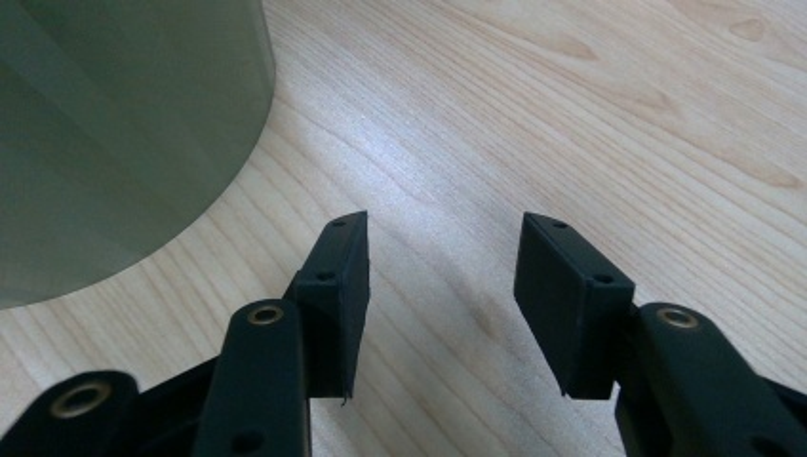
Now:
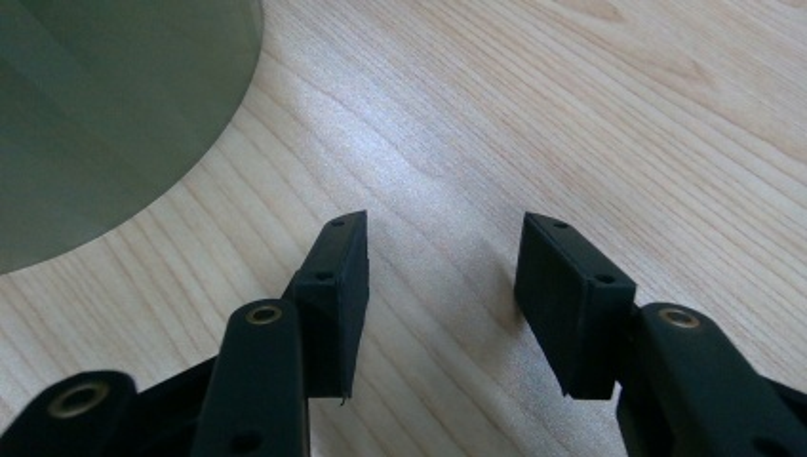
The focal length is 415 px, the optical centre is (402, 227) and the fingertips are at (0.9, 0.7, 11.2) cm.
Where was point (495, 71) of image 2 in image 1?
[481, 107]
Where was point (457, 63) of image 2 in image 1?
[447, 102]
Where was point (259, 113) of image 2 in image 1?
[273, 151]
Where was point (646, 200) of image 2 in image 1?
[619, 219]
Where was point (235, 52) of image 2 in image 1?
[250, 99]
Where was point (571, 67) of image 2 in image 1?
[550, 102]
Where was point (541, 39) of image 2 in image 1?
[522, 77]
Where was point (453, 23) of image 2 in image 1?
[443, 67]
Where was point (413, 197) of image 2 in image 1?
[409, 222]
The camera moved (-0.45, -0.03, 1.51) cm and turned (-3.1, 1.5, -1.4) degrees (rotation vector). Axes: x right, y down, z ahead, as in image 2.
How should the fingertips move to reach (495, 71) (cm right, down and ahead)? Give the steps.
Match in image 1: (481, 107)
Lens distortion: small
Without the rotation = (481, 107) rotated by (3.1, -1.5, 1.4) degrees = (474, 85)
Shift in x = 474 - 495 = -21 px
Pixels from centre = 474 - 402 = 72 px
Depth = (focal length * move right - pixels from centre * move ahead) / shift = (415 * (-0.45) - 72 * 1.51) / (-21) = (-186.75 - 108.72) / (-21) = -295.47 / (-21) = 14.1 cm
Right of the camera = (x - centre x) * depth / focal length = (495 - 402) * 14.1 / 415 = 3.2 cm
Down from the camera = (y - centre y) * depth / focal length = (71 - 227) * 14.1 / 415 = -5.3 cm
Offset = (right, down, depth) - fingertips = (3.2, -5.3, 14.1) - (0.9, 0.7, 11.2) = (2.3, -6.0, 2.9) cm
Would the fingertips close on that exact spot? no
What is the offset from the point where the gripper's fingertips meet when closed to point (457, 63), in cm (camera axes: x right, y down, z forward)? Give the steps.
Match in image 1: (447, 102)
Lens distortion: small
Without the rotation = (447, 102) rotated by (3.1, -1.5, 1.4) degrees = (440, 78)
Shift in x = 440 - 457 = -17 px
Pixels from centre = 440 - 402 = 38 px
Depth = (focal length * move right - pixels from centre * move ahead) / shift = (415 * (-0.45) - 38 * 1.51) / (-17) = (-186.75 - 57.38) / (-17) = -244.13 / (-17) = 14.4 cm
Right of the camera = (x - centre x) * depth / focal length = (457 - 402) * 14.4 / 415 = 1.9 cm
Down from the camera = (y - centre y) * depth / focal length = (63 - 227) * 14.4 / 415 = -5.7 cm
Offset = (right, down, depth) - fingertips = (1.9, -5.7, 14.4) - (0.9, 0.7, 11.2) = (1.0, -6.4, 3.2) cm
Would the fingertips close on that exact spot? no
